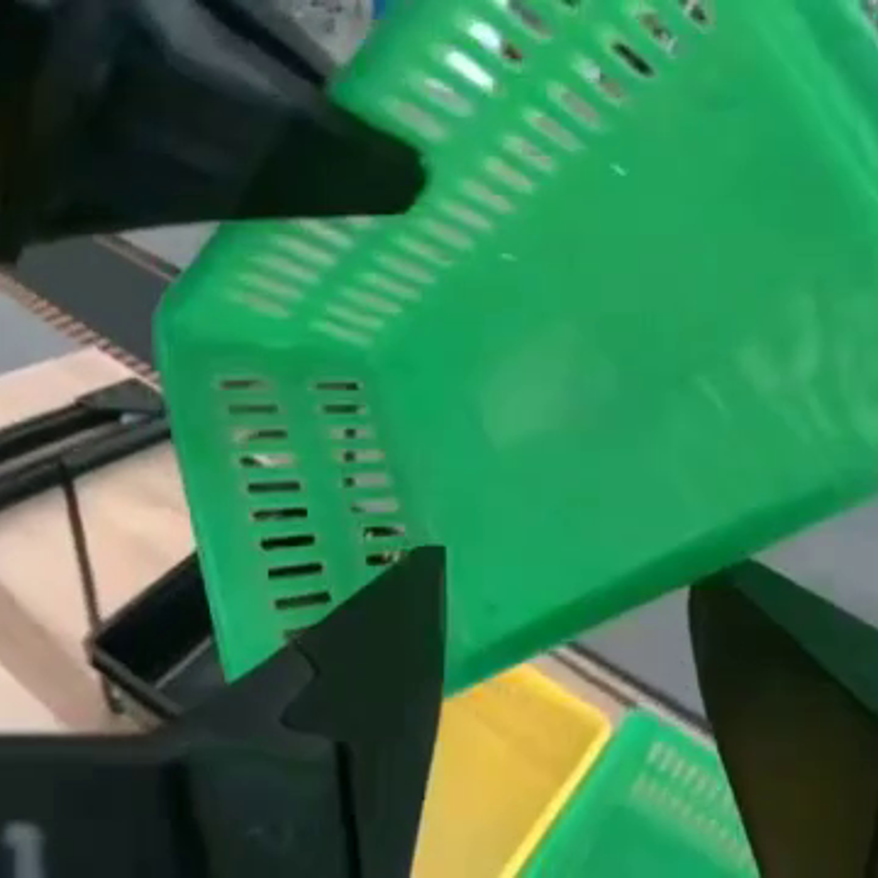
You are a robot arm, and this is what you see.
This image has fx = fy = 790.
Q1. how should the end effector move to reach the green basket at (610, 279), relative to itself
(in centimeters) A rough figure will do.
A1. 2 to the right; 3 up; 8 forward

Q2. Do you know how far the fingertips are from the yellow basket at (523, 735)? (in centimeters) A rough figure will do. Number only.
A2. 37

